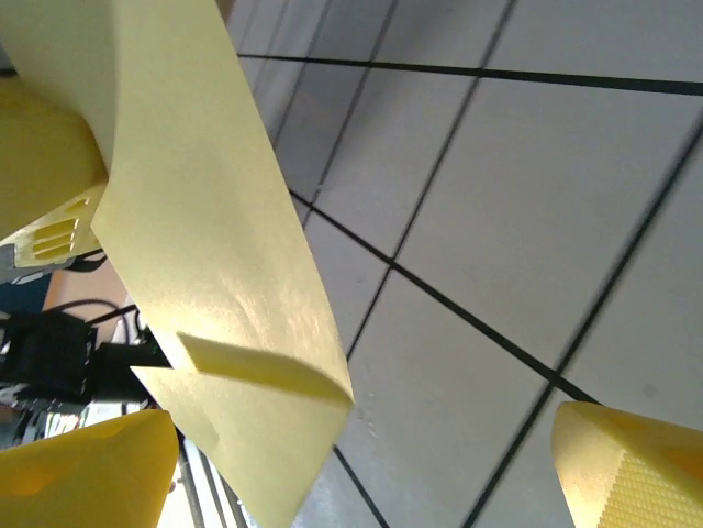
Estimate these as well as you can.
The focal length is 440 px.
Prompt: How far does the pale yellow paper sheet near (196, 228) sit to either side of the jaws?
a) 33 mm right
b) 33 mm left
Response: b) 33 mm left

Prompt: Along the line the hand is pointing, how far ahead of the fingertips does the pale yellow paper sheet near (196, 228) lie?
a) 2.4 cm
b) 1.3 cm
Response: b) 1.3 cm

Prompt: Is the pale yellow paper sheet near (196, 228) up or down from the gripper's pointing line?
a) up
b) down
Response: a) up

